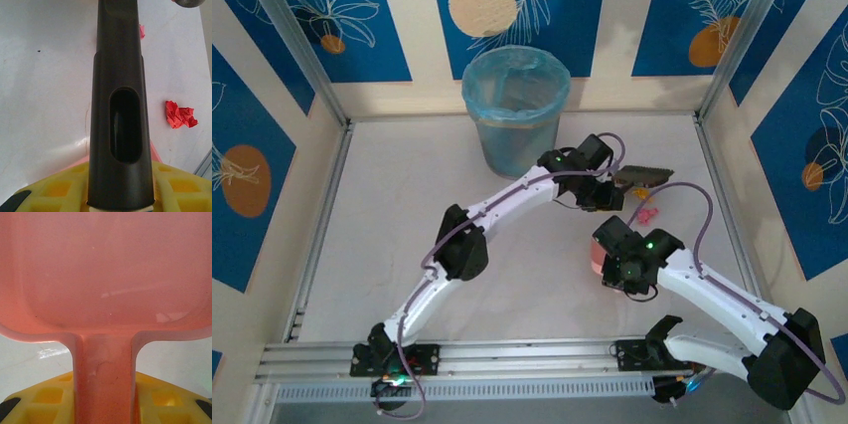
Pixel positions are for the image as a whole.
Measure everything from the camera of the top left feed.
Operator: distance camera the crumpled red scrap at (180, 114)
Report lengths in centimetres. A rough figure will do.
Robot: 28
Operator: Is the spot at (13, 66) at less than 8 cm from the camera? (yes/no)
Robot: no
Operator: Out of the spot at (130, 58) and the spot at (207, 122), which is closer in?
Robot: spot at (130, 58)
